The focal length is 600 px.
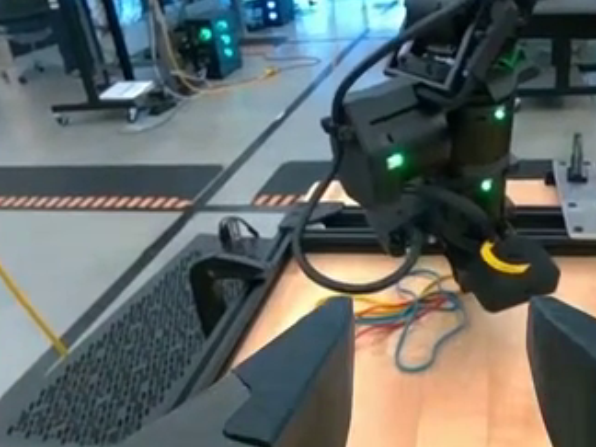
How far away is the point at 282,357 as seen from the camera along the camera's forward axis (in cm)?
8.0

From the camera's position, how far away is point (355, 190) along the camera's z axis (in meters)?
0.396

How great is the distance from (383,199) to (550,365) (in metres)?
0.295

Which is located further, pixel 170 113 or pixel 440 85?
pixel 170 113

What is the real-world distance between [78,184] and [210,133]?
85.2 cm

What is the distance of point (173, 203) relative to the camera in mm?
2934

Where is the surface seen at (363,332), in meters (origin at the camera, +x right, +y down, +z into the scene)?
(0.056, 0.092, 0.501)

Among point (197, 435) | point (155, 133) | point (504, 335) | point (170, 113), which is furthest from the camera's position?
point (170, 113)

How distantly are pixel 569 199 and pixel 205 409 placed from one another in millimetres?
614

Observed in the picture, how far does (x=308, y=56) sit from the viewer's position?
16.897ft

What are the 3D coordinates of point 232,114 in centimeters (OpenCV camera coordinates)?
(-41.4, -71.9, 407.3)

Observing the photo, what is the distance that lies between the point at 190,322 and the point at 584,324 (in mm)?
981

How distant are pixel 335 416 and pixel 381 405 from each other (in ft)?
1.175

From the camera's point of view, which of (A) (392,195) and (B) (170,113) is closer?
(A) (392,195)

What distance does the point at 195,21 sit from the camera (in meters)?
4.741

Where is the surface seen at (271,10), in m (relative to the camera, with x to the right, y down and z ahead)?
(-0.230, -2.010, 5.732)

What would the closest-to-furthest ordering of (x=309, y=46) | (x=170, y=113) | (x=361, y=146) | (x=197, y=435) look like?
(x=197, y=435) < (x=361, y=146) < (x=170, y=113) < (x=309, y=46)

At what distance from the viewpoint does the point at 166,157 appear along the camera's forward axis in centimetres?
353.4

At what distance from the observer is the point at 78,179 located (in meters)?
3.391

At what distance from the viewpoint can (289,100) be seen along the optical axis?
165.69 inches

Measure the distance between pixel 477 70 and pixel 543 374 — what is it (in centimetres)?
29.3

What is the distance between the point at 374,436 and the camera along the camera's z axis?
399 mm

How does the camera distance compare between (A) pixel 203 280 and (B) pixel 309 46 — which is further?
(B) pixel 309 46
